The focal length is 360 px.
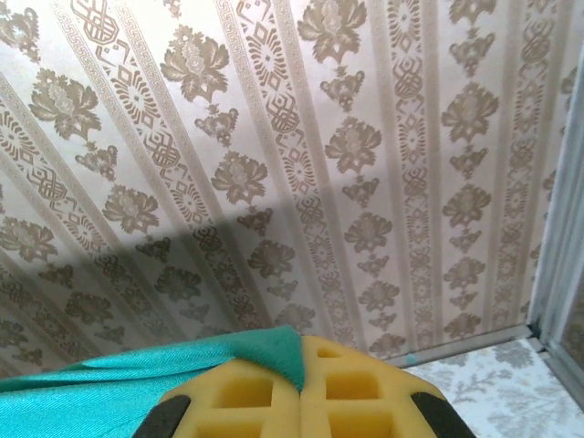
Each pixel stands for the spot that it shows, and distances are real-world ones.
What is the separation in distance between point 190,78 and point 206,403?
14.09 inches

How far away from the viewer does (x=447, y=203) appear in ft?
1.588

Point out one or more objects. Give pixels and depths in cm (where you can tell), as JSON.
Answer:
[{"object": "teal cloth", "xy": [137, 383]}, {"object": "metal corner post", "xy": [561, 228], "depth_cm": 51.1}]

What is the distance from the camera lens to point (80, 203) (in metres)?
0.425

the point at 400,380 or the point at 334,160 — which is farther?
the point at 334,160

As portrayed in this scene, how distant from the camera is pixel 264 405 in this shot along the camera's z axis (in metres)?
0.073

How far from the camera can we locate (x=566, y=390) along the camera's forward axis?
1.784 feet

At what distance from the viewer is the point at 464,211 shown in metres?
0.494

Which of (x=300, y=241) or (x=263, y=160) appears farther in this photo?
(x=300, y=241)

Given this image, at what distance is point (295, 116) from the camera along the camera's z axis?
39.4cm

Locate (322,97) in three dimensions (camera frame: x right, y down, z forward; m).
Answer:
(0.030, -0.132, 0.385)

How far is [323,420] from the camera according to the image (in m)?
0.056

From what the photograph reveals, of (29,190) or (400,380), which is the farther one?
(29,190)

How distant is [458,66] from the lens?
0.380m

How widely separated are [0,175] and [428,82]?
1.598 feet

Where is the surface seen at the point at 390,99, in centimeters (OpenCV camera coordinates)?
(10.6, -13.3, 39.4)

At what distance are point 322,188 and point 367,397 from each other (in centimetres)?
38.6

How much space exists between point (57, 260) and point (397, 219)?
46.1 centimetres
